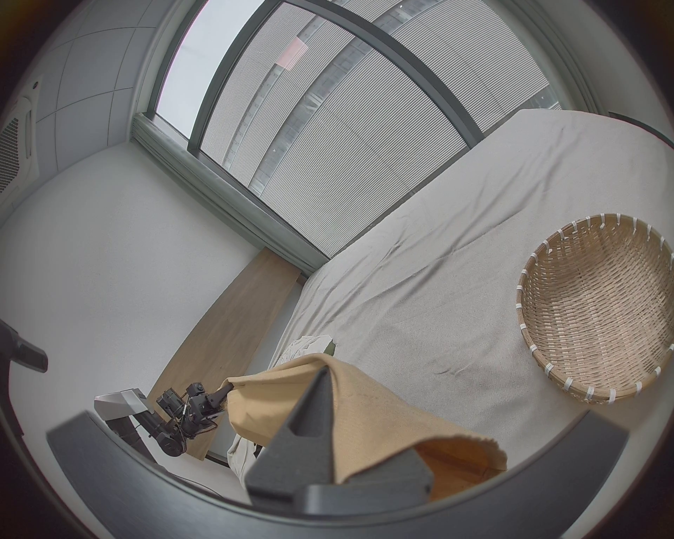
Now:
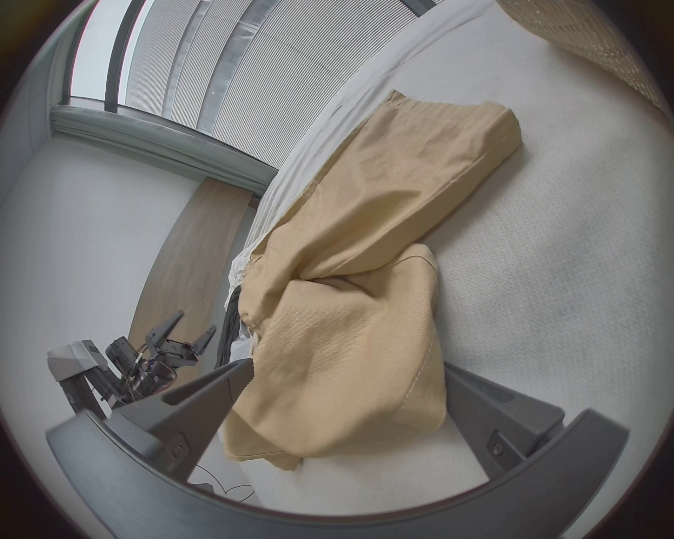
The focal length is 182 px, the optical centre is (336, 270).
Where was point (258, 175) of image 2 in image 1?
[309, 258]
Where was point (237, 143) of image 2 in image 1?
[298, 227]
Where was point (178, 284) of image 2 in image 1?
[223, 339]
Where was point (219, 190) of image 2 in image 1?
[274, 262]
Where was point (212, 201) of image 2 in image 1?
[266, 271]
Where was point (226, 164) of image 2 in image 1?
[285, 243]
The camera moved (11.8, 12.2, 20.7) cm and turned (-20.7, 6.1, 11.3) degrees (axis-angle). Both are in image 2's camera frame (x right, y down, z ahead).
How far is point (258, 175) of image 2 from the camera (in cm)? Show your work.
In image 1: (309, 258)
Lens distortion: too large to triangulate
Estimated depth ≈ 114.2 cm
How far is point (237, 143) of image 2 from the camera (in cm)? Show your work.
In image 1: (298, 227)
Lens distortion: too large to triangulate
Estimated depth ≈ 102.2 cm
